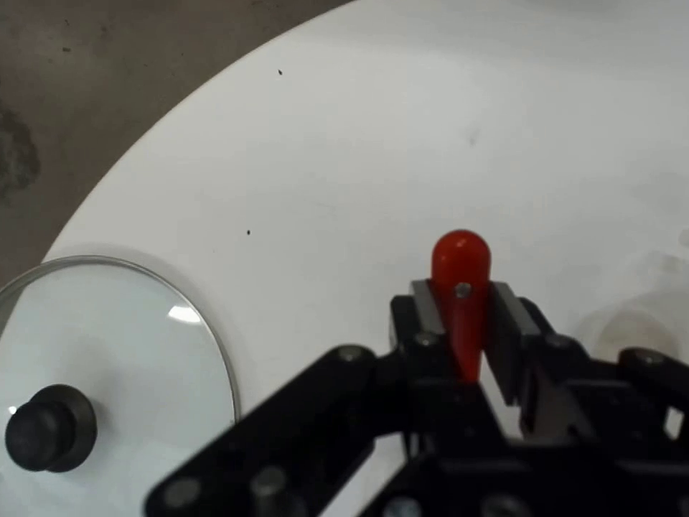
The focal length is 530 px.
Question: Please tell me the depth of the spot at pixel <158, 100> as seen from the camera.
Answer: 123.2 cm.

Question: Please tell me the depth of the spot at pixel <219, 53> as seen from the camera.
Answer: 121.1 cm.

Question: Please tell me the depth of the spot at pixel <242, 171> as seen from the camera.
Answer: 38.6 cm.

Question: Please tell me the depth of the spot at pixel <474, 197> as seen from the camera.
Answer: 35.5 cm.

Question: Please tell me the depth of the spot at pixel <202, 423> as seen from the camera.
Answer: 37.0 cm.

